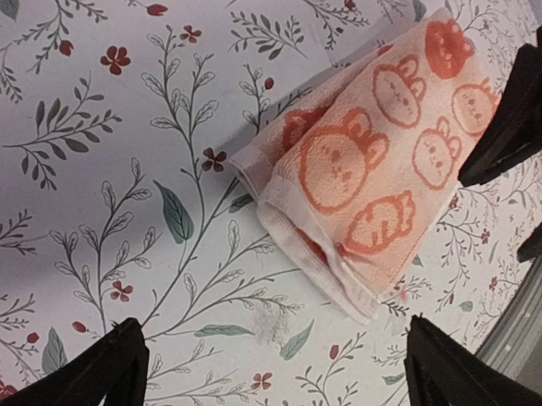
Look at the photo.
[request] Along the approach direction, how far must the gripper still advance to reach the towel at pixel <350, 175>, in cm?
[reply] 9.6 cm
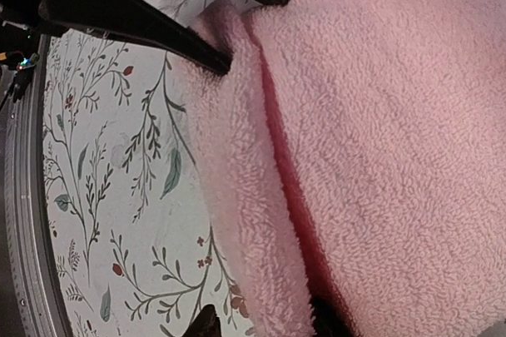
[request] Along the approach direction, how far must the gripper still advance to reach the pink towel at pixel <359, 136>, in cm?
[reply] 2.4 cm
